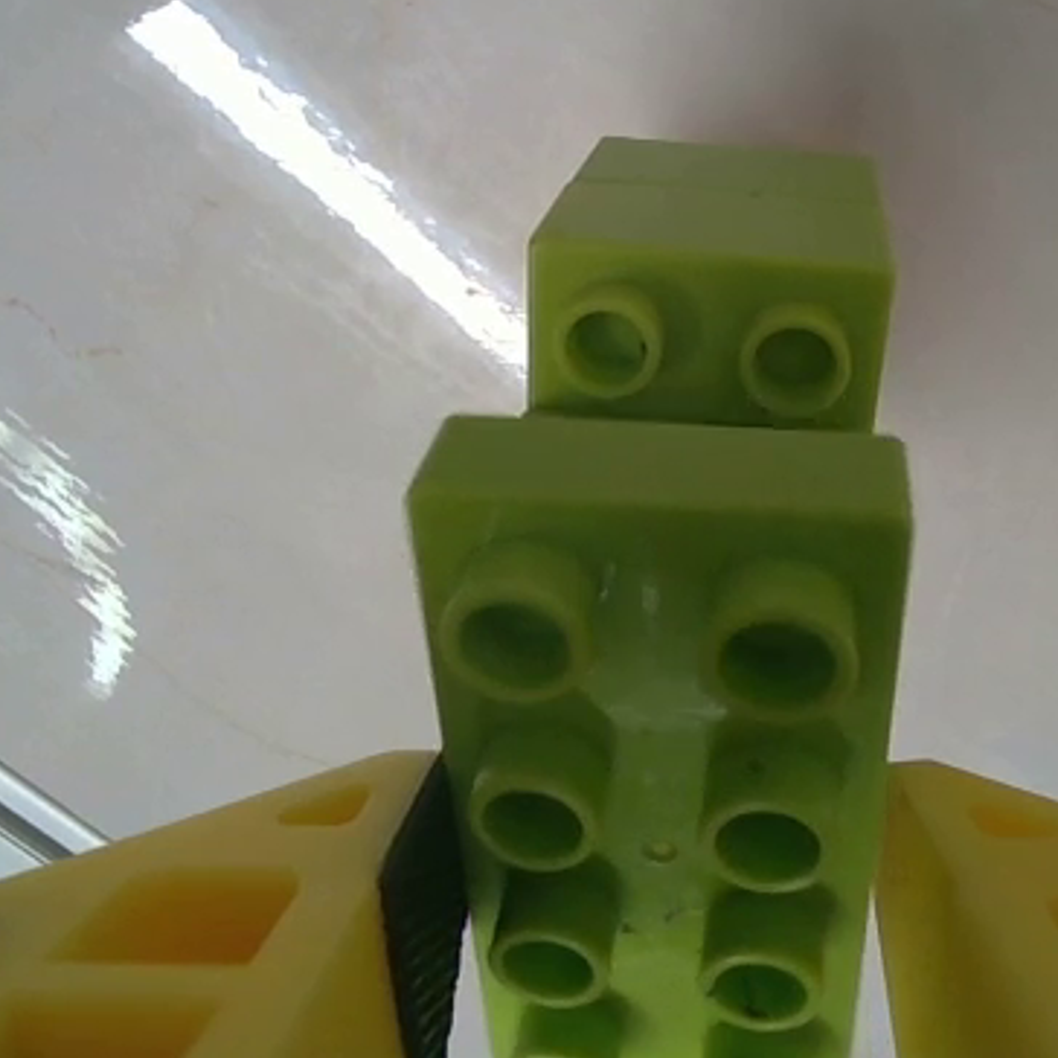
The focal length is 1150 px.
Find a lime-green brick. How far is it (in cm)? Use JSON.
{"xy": [667, 600], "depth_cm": 7.5}
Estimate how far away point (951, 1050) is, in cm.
7.1
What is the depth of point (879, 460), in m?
0.077
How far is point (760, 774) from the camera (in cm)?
7.9
